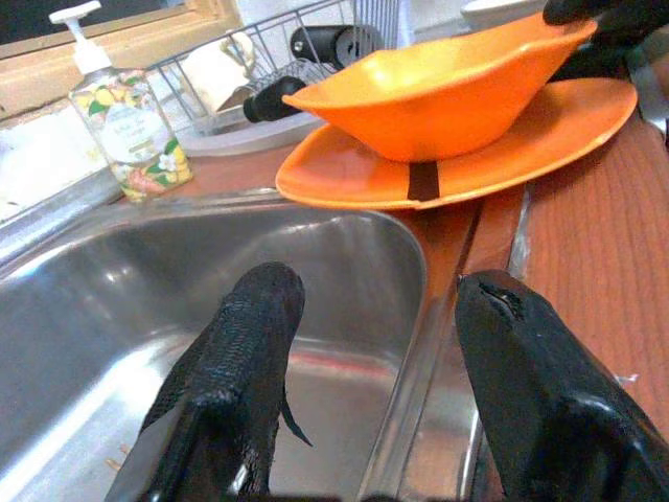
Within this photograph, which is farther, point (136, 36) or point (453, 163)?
point (136, 36)

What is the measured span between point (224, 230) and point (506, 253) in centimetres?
23.8

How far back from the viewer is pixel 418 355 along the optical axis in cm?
15.2

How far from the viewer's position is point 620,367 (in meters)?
0.12

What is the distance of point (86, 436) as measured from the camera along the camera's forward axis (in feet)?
1.24

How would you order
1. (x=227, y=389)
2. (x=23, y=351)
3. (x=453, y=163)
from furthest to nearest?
(x=23, y=351) → (x=453, y=163) → (x=227, y=389)

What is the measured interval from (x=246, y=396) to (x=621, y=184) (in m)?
0.21

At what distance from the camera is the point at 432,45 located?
35.3cm

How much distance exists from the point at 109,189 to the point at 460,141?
409 mm

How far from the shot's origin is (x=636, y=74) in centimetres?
31.9

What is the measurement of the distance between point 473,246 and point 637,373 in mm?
84

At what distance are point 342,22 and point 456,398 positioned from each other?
2.283ft

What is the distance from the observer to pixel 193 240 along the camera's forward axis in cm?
37.1

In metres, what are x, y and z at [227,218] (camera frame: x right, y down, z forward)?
(-0.089, -0.027, 0.342)

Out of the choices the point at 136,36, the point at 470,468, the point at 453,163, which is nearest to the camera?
the point at 470,468

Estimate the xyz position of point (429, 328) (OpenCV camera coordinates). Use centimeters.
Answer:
(3.5, 2.9, 16.1)

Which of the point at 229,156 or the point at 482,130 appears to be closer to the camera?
the point at 482,130

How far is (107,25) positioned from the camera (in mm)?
597

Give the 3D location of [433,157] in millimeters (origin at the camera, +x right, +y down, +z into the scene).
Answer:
(59, -59, 262)

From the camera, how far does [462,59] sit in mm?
335

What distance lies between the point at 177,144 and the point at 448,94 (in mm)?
341

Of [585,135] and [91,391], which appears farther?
[91,391]

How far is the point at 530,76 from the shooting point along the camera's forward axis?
20.7 centimetres
